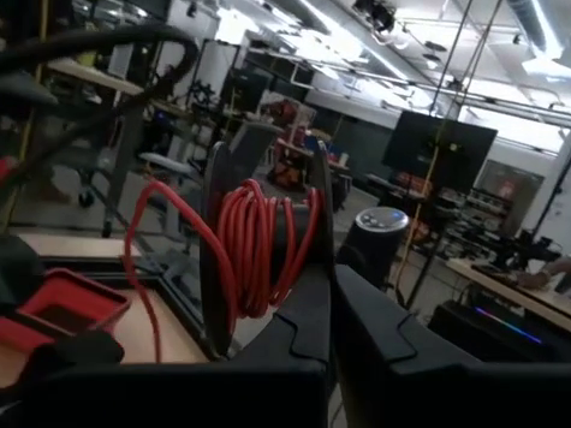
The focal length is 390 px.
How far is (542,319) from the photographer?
201.9cm

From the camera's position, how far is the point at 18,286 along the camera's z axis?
16.6 centimetres

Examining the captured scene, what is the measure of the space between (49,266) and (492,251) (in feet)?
7.920

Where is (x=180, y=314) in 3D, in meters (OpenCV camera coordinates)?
(-0.160, 0.153, 0.598)

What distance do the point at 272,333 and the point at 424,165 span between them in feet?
8.356

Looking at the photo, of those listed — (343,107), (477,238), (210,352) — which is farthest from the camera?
(343,107)

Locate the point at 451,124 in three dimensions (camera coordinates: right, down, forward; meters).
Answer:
(0.982, -0.530, 2.291)

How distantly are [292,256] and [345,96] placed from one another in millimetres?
5441

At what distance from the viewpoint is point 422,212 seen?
2.456m

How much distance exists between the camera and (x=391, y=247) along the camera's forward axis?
0.922 metres

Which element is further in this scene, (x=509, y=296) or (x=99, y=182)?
(x=99, y=182)

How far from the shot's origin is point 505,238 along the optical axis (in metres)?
2.328

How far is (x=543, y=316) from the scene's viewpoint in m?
1.906

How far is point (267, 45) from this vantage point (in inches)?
209.65

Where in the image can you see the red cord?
[266,238]

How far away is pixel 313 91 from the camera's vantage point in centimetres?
534.7

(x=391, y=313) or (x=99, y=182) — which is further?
(x=99, y=182)

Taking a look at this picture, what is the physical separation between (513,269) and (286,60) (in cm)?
411.5
